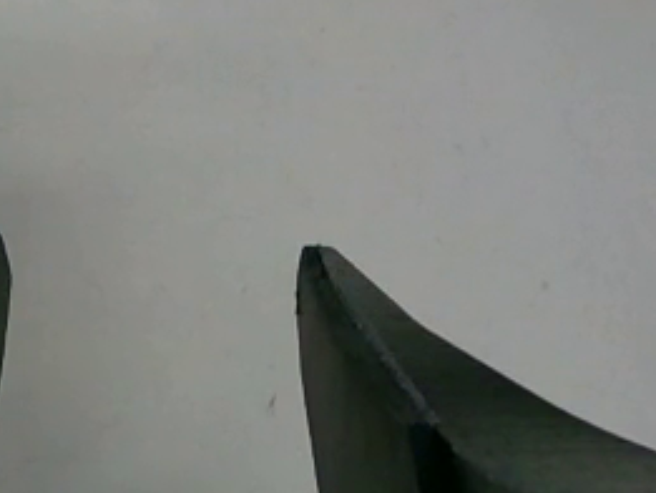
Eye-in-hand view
* **depth of the point at 513,363:** 0.396 meters.
* **nearer the camera, the point at 272,459 or the point at 521,398:** The point at 521,398.
* **lens-to-point at 463,154 distance:** 0.398 meters.
* **estimated depth of the point at 99,124:** 0.293 meters.
* **distance camera to the point at 51,290:** 0.274 meters.
* **the point at 99,124–the point at 513,363 distance:** 0.192 meters.
* **depth to the point at 26,194:** 0.274 meters.
